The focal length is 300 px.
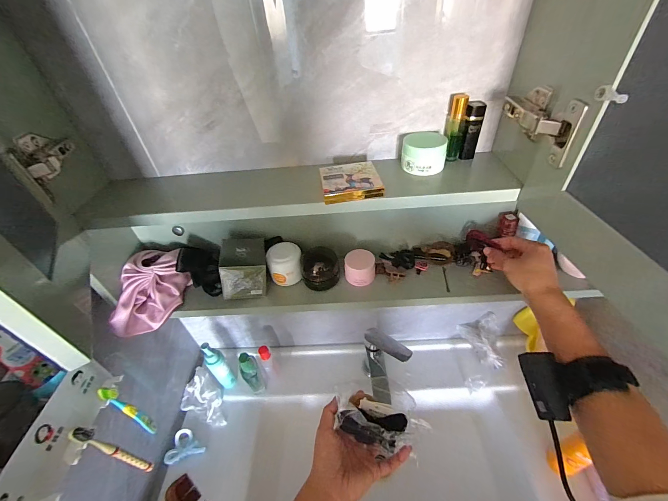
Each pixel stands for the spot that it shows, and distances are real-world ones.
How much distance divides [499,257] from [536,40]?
0.28 metres

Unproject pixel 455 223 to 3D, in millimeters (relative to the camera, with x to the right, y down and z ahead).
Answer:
(208, -46, 505)

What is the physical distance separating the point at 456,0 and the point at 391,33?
0.238ft

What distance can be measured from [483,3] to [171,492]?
0.91m

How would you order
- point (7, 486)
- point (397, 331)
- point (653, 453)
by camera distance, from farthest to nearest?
point (397, 331)
point (7, 486)
point (653, 453)

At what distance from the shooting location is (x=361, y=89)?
1.250ft

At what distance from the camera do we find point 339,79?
0.37 meters

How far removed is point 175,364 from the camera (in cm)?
69.0

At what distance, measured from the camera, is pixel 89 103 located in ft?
1.41

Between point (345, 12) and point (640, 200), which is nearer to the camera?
point (345, 12)

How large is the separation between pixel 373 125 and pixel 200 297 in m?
0.40

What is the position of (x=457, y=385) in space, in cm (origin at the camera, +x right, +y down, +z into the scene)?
(28.6, 31.2, 68.5)

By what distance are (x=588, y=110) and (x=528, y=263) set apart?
0.21 metres

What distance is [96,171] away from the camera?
44.6 centimetres

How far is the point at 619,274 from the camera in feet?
0.81

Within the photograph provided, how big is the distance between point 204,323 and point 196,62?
562 millimetres

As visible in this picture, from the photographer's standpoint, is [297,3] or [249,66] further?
[249,66]

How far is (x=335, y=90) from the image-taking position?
38.3 cm

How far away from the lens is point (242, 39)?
0.35 metres

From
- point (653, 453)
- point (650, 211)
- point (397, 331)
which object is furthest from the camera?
point (397, 331)

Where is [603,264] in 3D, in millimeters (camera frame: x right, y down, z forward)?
(237, 12, 261)

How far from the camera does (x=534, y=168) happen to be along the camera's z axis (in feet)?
1.09
